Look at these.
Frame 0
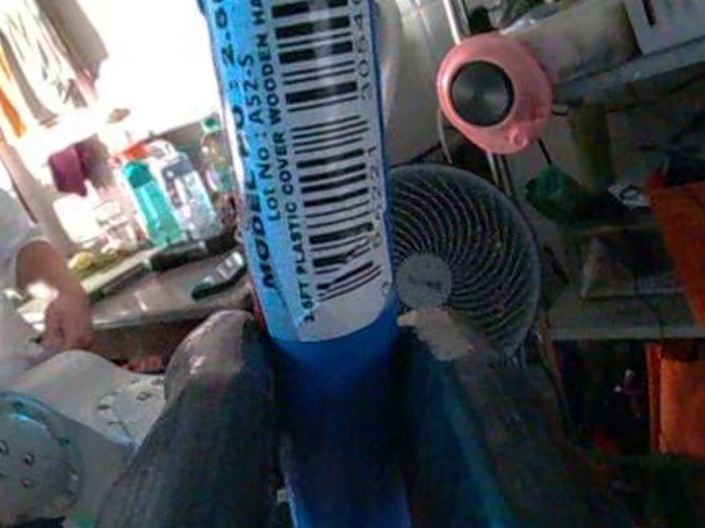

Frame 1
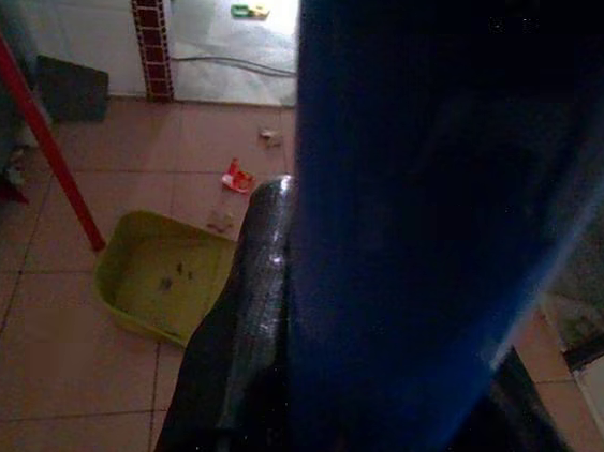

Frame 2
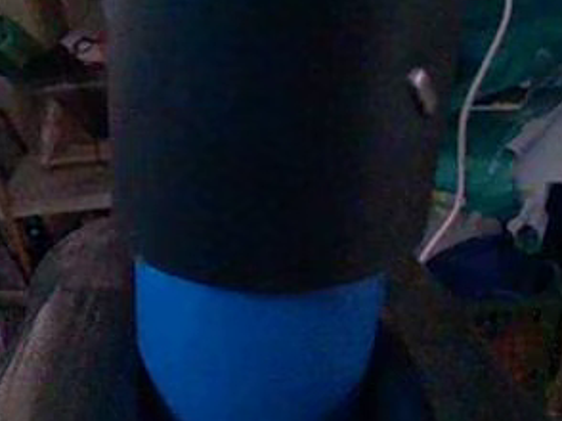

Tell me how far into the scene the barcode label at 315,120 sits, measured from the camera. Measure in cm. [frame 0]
Somewhere near 7.0 centimeters.
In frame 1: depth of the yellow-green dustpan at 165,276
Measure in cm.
The yellow-green dustpan at 165,276 sits about 90.7 centimeters away.
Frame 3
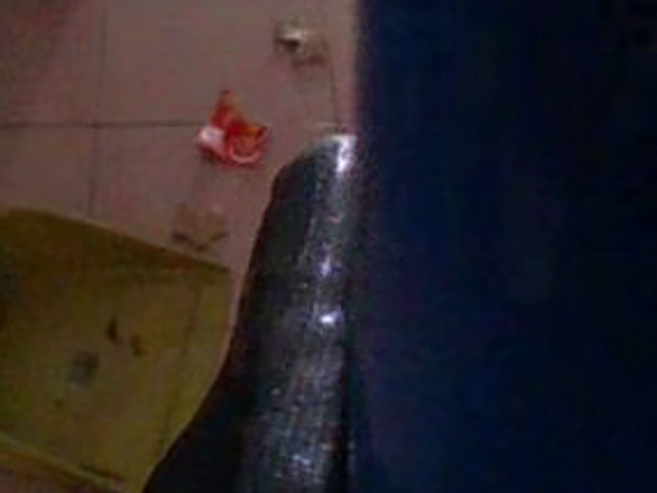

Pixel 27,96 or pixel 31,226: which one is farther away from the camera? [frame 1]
Pixel 31,226 is the more distant one.
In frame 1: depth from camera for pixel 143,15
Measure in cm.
I'd say 104.7 centimeters.
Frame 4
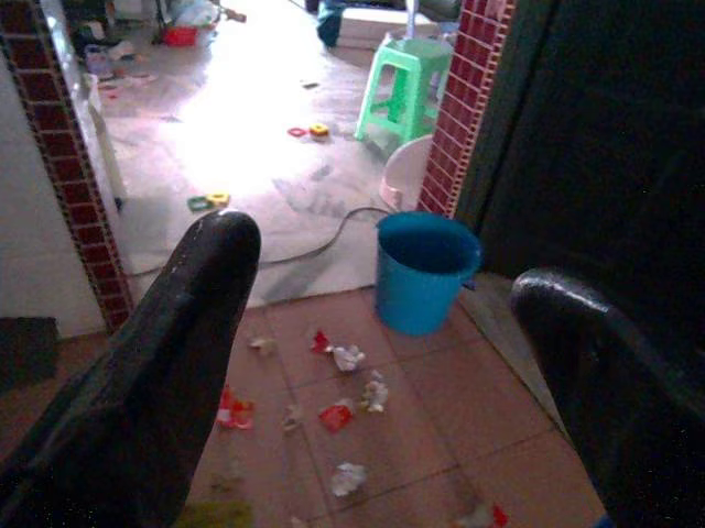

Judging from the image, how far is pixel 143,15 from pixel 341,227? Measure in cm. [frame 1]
approx 118.7 centimeters
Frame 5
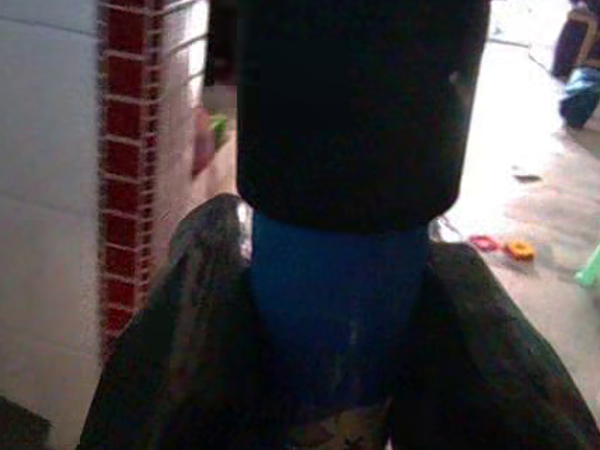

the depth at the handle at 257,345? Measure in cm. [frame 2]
Roughly 6.0 centimeters from the viewpoint.
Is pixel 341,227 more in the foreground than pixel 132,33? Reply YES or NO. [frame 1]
YES.
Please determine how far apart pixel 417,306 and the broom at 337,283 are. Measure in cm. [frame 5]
Close to 1.5 centimeters.
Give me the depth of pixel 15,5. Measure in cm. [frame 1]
Maybe 99.7 centimeters.
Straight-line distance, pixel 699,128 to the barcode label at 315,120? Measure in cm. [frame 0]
Just about 104.7 centimeters.
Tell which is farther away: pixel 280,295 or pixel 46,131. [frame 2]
It's pixel 46,131.
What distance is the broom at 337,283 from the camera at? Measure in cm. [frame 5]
Depth: 6.3 centimeters.
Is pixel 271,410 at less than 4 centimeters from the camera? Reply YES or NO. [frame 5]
NO.
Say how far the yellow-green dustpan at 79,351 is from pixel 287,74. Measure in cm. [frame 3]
Close to 45.2 centimeters.
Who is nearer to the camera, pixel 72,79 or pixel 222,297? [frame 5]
Pixel 222,297 sits closer.
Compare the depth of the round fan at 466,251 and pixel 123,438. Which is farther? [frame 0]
The round fan at 466,251 sits farther back.
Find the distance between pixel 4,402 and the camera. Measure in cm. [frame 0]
25.9 centimeters.
